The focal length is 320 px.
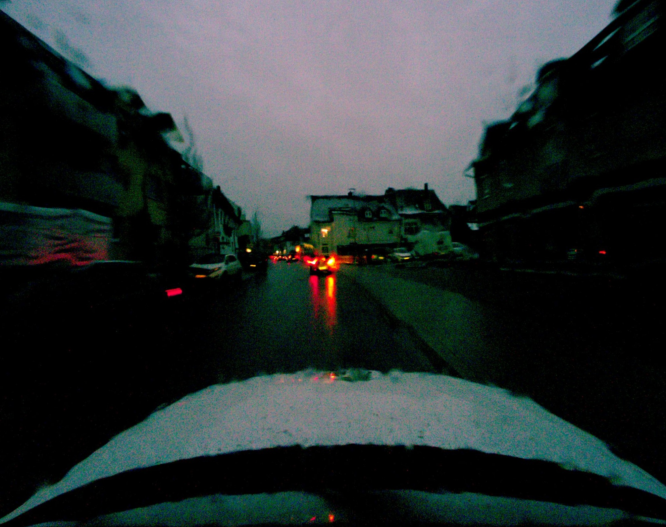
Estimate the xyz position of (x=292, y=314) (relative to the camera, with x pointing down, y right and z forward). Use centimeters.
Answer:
(126, -100, 814)

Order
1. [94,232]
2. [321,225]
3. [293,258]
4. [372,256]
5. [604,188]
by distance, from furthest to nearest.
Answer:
[293,258] → [321,225] → [372,256] → [604,188] → [94,232]

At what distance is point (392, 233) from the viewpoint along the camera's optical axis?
5714cm

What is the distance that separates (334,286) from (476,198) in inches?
467

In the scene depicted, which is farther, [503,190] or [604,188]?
[503,190]

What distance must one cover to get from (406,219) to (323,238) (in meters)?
16.1

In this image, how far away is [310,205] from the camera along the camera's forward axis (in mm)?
58270

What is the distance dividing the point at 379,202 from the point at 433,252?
95.7 ft

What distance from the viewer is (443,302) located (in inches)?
333

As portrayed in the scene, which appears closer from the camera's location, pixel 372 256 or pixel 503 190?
pixel 503 190

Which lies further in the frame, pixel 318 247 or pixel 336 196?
pixel 318 247

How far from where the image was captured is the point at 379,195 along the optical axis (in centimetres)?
6096

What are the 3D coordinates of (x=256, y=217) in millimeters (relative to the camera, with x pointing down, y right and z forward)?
(-5545, -9311, 39580)

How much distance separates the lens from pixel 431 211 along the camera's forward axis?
5972 centimetres

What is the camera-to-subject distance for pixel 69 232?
6842 mm

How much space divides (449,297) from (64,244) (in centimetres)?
949

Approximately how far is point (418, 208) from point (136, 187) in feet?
166

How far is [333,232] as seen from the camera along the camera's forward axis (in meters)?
55.5

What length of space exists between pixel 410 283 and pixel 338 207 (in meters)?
45.6

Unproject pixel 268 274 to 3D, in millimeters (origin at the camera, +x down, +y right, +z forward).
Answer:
(1111, -6410, 32583)

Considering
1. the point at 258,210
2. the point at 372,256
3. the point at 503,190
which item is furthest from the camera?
the point at 258,210

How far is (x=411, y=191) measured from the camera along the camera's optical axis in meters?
64.5

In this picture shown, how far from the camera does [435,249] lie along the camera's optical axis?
3250cm
